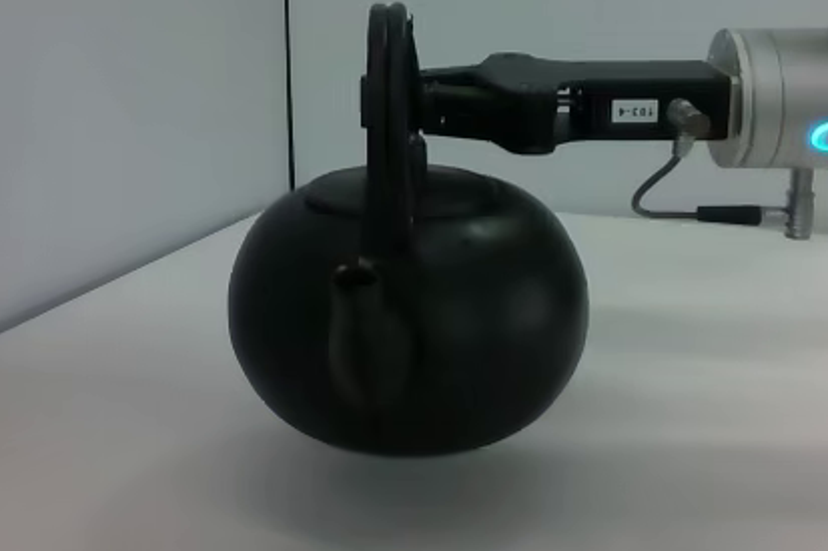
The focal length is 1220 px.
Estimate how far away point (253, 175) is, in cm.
93.9
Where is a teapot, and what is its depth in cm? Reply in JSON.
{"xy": [405, 301], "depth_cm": 39.5}
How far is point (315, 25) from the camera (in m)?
0.969
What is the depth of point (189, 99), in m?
0.847
